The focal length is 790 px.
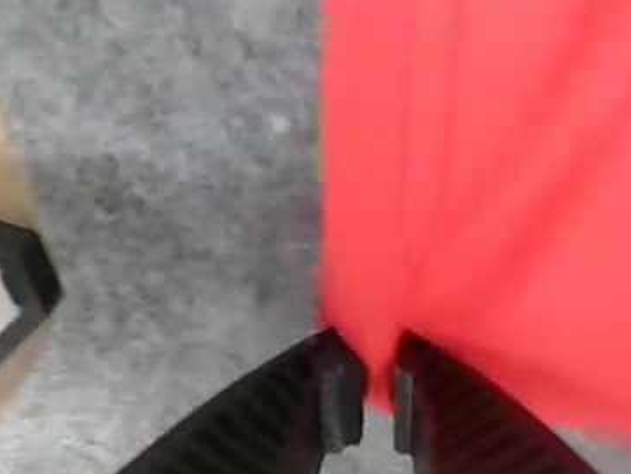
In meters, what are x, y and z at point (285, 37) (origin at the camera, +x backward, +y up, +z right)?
(-0.113, 0.029, -0.004)

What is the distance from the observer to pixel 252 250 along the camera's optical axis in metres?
0.13

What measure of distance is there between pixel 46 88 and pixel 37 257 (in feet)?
0.10

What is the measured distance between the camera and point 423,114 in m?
0.11

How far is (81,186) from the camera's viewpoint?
0.13 m

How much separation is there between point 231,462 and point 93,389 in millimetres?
58

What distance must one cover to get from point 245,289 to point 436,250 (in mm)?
33

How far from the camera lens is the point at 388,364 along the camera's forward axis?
12.8cm

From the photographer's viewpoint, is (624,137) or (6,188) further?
(6,188)

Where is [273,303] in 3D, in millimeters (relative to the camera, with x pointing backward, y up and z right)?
(-134, -11, -7)

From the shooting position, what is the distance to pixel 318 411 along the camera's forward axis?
11.8cm

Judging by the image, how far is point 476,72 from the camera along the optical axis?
108mm

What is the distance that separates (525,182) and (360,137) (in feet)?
0.08

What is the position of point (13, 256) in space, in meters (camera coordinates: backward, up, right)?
(-0.136, -0.003, -0.049)

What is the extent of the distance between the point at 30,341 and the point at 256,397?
0.175 ft

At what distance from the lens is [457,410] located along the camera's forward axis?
10.7 cm

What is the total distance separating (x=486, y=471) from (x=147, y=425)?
0.08 metres

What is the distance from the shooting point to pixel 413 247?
4.74 inches

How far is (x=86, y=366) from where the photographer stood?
0.15 meters
